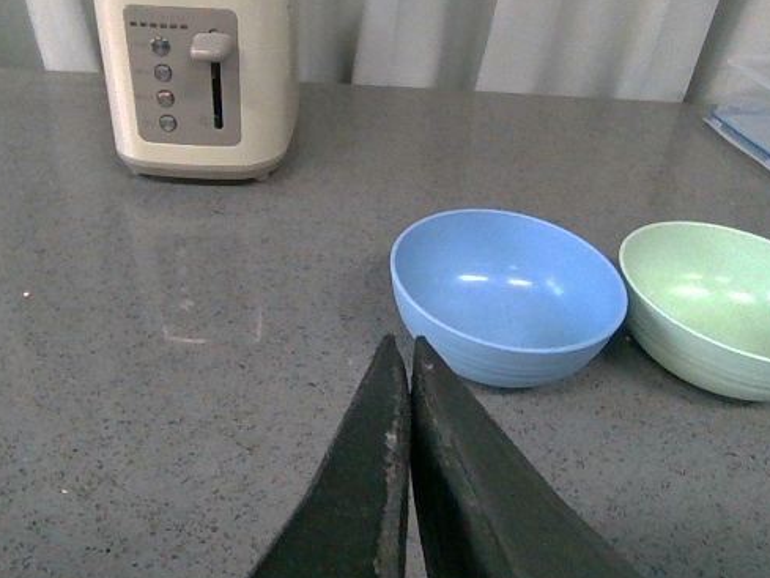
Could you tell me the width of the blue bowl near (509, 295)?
Approx. 126 mm
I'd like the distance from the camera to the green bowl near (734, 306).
Approx. 404 mm
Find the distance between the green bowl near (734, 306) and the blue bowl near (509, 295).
Approx. 147 mm
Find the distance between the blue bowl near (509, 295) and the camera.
Approx. 405 mm
